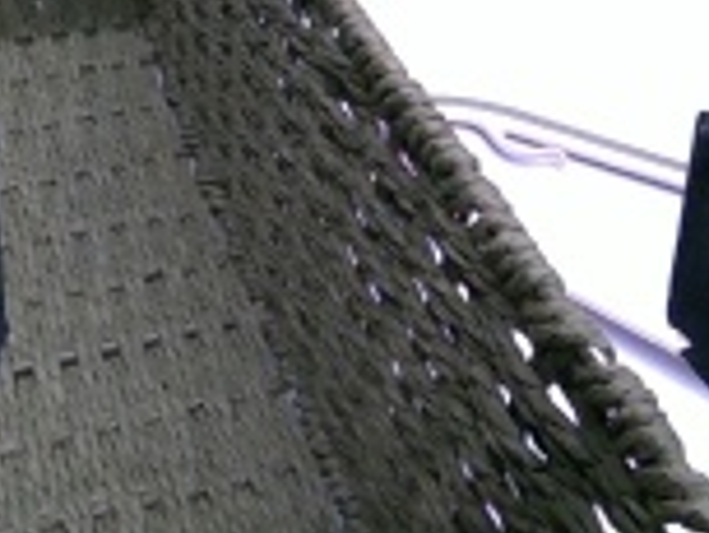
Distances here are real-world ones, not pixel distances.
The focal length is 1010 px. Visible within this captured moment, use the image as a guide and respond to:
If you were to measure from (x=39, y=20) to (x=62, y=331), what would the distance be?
0.493 ft

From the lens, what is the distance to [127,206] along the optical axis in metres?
0.31

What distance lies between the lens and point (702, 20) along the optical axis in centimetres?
42.8

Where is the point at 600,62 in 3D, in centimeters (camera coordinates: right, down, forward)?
(9.6, -8.1, 39.9)

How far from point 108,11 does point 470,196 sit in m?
0.26

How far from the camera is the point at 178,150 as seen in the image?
12.99 inches

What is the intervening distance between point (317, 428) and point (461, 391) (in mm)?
88

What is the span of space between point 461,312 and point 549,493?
0.106 feet

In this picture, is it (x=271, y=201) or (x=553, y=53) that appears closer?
(x=271, y=201)

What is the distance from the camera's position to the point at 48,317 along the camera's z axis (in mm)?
277

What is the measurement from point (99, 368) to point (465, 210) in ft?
0.45

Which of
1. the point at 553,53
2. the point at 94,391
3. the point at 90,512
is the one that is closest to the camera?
the point at 90,512

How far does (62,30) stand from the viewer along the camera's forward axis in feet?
1.20

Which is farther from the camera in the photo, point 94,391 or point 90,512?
point 94,391

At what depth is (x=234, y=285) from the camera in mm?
293

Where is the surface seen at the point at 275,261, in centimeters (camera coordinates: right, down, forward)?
(-2.1, -0.2, 26.4)

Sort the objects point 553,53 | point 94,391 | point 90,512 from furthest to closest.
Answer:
point 553,53
point 94,391
point 90,512

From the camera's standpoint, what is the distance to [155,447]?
0.834 feet

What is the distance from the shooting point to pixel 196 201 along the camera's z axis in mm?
315

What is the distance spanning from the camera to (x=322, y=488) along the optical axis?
253mm

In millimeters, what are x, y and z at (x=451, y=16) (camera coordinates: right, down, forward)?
(39, -103, 409)

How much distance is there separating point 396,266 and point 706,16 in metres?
0.30
